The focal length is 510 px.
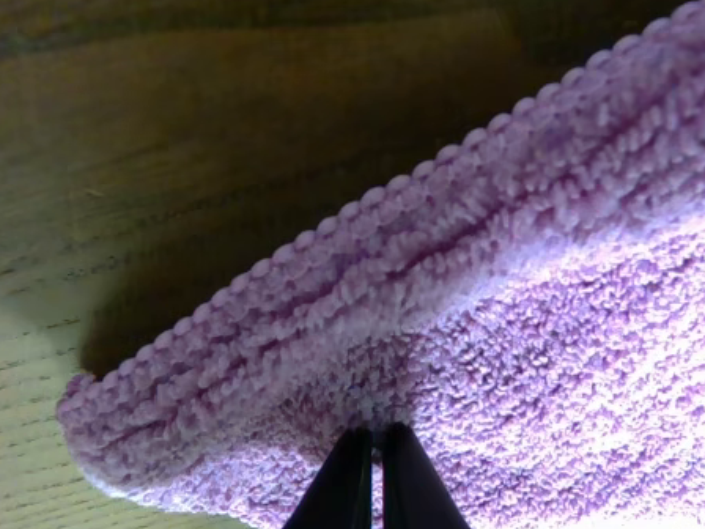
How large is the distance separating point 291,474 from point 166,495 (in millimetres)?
20

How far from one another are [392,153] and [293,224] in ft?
0.05

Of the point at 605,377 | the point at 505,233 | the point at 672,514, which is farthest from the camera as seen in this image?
the point at 672,514

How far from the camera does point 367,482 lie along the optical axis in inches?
2.99

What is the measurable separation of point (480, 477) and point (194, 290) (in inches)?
2.55

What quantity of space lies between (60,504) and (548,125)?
0.11 metres

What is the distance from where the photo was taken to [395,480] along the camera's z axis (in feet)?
0.23

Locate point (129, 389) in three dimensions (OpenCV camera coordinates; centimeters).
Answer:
(-2.9, 1.6, 6.8)

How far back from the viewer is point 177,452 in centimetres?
7.2

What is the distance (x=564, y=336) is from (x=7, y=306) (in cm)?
7.8

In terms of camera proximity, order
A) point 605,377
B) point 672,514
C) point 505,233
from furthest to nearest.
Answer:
point 672,514 → point 605,377 → point 505,233

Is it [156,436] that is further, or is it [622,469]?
[622,469]

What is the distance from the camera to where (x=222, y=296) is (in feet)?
0.21

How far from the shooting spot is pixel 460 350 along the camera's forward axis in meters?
0.07

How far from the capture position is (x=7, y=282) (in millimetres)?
67

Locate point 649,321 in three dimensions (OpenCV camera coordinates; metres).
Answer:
(0.045, 0.009, 0.076)

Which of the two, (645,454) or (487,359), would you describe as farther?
(645,454)

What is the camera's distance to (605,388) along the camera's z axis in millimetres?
83

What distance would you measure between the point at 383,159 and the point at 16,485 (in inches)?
3.47

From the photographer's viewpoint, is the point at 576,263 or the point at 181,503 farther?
the point at 181,503

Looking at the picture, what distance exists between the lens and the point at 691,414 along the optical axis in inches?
3.63

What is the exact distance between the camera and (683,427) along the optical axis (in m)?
0.09

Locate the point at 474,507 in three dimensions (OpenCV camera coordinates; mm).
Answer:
(25, 50, 104)
